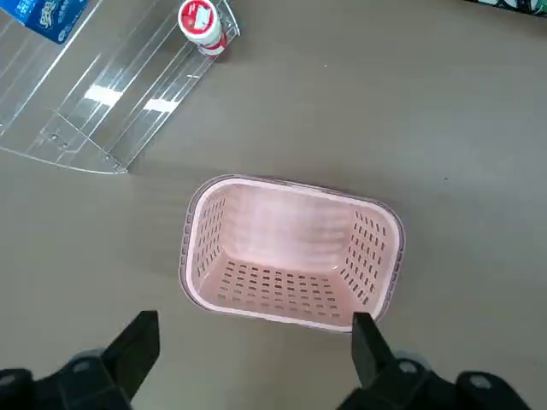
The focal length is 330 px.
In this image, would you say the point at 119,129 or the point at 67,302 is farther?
the point at 67,302

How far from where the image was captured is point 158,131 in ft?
1.929

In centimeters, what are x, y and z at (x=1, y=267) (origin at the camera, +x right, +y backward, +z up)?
(-52.1, -62.6, -11.1)

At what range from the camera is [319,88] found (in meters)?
0.580

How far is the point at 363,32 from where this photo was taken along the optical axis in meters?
0.564

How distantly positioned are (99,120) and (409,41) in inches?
21.96

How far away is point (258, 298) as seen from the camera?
1.697 ft

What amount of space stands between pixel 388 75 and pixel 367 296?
0.381 meters

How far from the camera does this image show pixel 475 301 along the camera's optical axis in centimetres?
66.4

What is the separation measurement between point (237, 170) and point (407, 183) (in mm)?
316

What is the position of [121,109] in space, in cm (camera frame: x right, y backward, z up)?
(-26.8, -57.7, 17.5)

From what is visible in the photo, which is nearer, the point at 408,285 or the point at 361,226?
the point at 361,226

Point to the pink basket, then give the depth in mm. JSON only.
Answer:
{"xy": [291, 257], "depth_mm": 629}

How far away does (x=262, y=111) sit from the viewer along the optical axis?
0.586 metres

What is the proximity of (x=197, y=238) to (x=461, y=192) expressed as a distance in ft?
1.614

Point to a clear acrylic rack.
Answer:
[95,103]

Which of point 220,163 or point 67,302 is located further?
point 67,302

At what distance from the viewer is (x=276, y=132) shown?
593mm

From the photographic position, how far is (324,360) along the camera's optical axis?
0.679 metres

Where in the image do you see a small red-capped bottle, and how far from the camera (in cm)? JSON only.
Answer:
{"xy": [201, 20], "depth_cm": 44.5}
